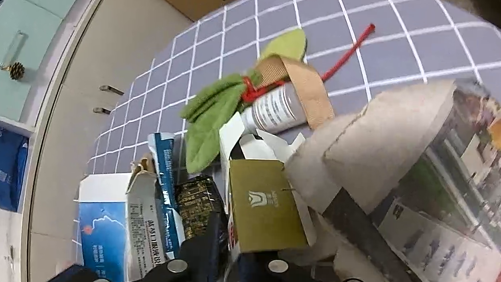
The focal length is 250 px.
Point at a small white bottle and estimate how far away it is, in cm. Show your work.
Location: (278, 110)
Edges: (264, 93), (279, 132)
Size in pixels = √((279 − 264)² + (132 − 93)²) = 42 px
Real size ≈ 2.5 cm
Distance = focal length × real size / size in pixels = 250 × 2.5 / 42 = 14.9 cm
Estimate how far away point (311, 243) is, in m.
0.097
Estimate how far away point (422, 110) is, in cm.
7.6
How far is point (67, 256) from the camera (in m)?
0.486
